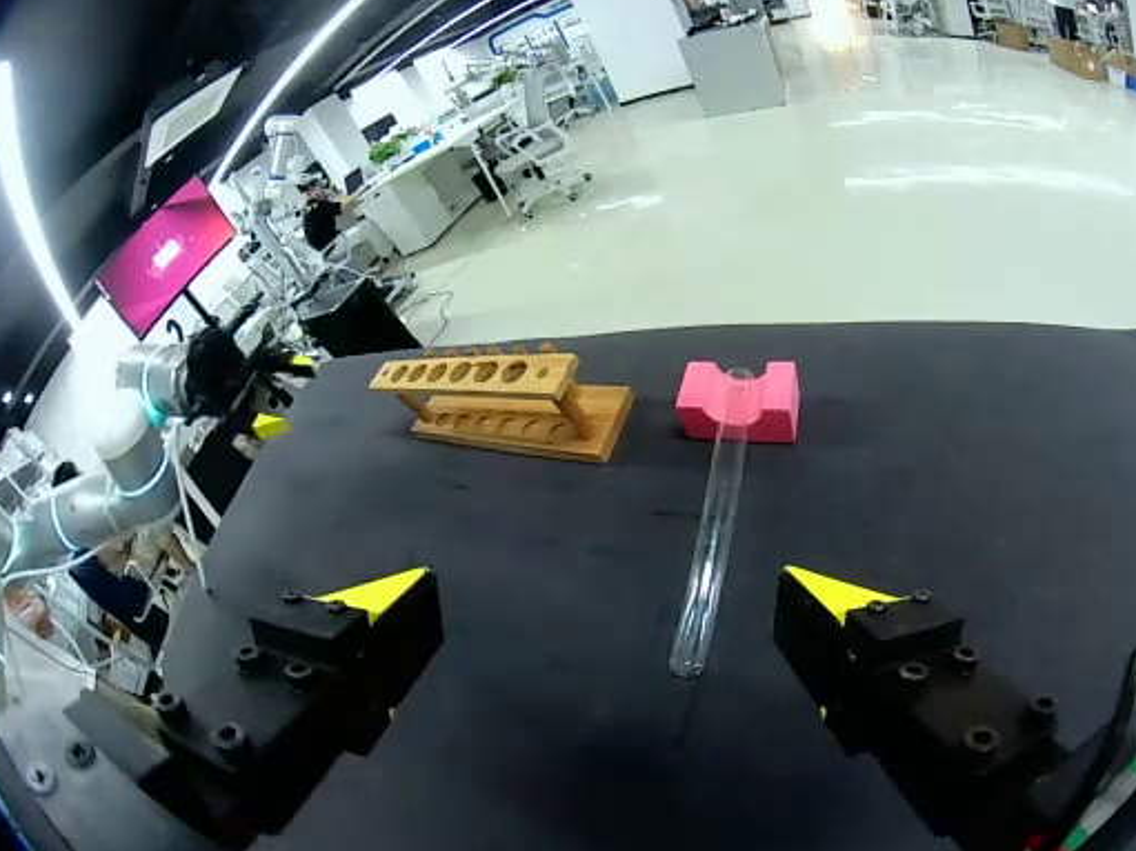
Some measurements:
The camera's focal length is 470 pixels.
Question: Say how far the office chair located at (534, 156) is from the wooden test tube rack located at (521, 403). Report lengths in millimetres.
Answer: I'd say 2982mm.

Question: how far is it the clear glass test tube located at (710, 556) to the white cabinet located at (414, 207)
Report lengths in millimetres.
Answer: roughly 4043mm

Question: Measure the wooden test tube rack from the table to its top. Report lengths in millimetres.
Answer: Its top is 84mm up.

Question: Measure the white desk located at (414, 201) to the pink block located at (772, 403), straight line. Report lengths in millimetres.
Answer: I'd say 4022mm.

